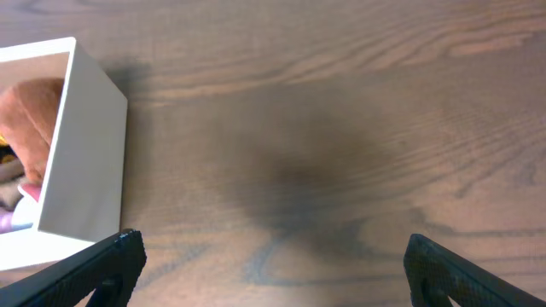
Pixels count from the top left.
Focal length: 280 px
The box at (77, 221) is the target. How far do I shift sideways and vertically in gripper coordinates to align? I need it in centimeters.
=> 15.5 centimeters to the left, 7.0 centimeters down
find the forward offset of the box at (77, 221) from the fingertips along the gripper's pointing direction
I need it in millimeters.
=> approx. 104 millimeters
